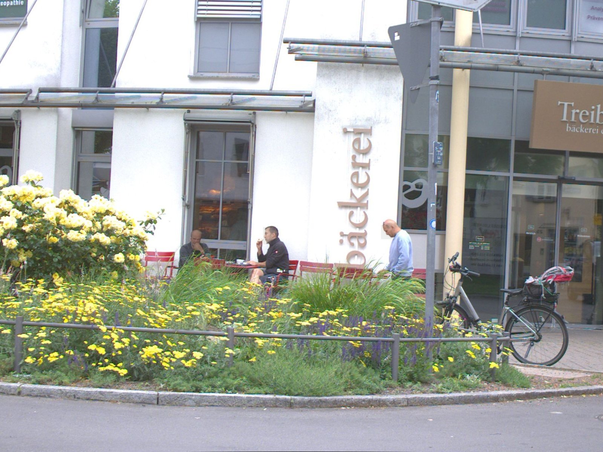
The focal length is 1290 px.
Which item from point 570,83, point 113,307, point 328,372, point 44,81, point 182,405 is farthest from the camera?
point 44,81

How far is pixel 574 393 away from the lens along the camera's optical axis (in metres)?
11.3

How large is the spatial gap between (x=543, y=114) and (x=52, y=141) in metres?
7.80

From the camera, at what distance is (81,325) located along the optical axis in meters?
9.99

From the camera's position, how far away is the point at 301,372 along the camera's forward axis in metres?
9.95

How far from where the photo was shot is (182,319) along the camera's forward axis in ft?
33.4

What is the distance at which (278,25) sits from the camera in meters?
19.5

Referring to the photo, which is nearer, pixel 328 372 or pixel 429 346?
pixel 328 372

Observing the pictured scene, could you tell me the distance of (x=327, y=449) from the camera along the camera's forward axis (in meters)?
8.04

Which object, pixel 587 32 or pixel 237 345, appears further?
pixel 587 32

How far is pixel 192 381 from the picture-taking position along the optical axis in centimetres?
970

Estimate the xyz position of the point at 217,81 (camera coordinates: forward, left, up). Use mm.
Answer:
(19714, 1280, 2192)

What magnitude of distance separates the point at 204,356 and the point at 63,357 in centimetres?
109

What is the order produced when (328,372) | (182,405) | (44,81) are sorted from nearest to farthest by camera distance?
(182,405) → (328,372) → (44,81)

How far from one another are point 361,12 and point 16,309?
376 inches

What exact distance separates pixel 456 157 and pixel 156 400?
10978mm

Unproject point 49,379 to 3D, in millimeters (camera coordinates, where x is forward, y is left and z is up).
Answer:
(9587, 1875, -1132)

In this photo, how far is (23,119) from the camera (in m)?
20.9

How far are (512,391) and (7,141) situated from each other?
41.3ft

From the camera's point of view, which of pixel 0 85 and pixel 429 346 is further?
pixel 0 85

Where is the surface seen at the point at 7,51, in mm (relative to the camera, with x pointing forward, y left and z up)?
(21255, 4850, 2860)

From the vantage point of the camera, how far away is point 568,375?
42.1ft

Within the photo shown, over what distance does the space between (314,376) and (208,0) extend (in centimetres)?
1107
